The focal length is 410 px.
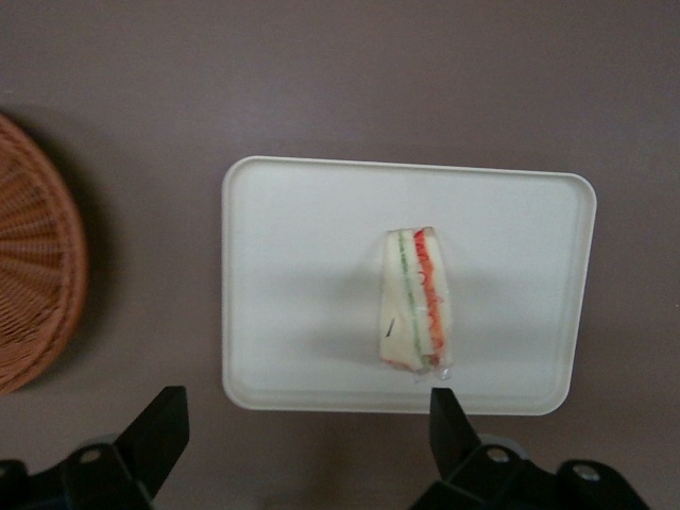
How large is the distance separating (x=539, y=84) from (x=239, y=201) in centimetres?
32.1

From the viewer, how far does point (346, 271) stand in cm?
43.1

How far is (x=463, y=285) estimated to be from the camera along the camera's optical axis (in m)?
0.44

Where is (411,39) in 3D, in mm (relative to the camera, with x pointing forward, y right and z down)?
(397, 67, -214)

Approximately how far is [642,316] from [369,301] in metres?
0.30

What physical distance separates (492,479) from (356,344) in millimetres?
353

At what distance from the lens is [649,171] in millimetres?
425

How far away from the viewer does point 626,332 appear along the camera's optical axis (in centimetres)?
45.3

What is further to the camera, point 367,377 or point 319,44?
point 367,377

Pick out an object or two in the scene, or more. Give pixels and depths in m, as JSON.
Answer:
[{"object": "tray", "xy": [296, 266], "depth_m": 0.428}]

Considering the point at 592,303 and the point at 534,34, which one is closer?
the point at 534,34

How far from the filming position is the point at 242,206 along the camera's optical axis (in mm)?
415

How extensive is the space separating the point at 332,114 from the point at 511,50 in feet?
0.61

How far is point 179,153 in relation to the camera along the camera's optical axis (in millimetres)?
406

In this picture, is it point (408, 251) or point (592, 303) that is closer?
point (408, 251)

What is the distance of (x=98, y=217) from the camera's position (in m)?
0.41

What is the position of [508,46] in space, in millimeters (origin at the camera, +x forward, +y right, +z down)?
(401, 162, -210)

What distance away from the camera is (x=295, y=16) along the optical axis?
39.1 cm
